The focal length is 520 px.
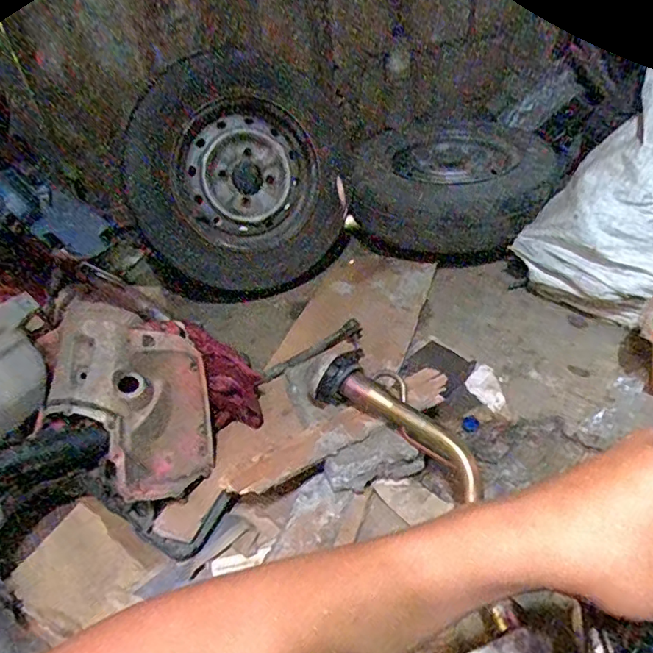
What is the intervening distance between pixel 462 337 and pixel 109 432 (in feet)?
2.421

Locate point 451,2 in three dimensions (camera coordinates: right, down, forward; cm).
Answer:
(31.8, -82.5, 132.7)

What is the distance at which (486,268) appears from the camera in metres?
1.353

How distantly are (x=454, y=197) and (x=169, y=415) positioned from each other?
94.4 centimetres

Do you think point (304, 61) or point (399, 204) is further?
point (399, 204)

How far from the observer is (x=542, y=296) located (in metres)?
1.243

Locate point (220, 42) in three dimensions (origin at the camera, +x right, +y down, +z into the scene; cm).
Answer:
(-20.8, -56.1, 102.7)

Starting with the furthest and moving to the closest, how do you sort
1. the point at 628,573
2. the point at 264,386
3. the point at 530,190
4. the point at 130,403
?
the point at 530,190, the point at 264,386, the point at 130,403, the point at 628,573

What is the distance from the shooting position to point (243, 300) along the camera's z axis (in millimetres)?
1354

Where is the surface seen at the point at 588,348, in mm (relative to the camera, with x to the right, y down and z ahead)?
(559, 46, 1111)

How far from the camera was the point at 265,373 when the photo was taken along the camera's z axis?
1.050m

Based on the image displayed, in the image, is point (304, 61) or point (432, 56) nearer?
point (304, 61)

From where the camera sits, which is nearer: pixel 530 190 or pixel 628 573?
pixel 628 573

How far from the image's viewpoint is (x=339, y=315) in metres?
1.193

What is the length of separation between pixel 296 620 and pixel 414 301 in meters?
1.051

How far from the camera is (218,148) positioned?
1.197m

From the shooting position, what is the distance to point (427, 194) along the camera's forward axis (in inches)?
55.79

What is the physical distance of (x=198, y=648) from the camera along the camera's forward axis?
226 mm

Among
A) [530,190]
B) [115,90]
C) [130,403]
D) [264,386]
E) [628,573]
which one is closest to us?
[628,573]

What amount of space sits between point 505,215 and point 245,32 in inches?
30.47

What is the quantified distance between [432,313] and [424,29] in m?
0.754

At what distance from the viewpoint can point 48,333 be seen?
0.956 meters

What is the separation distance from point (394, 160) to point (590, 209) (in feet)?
1.783
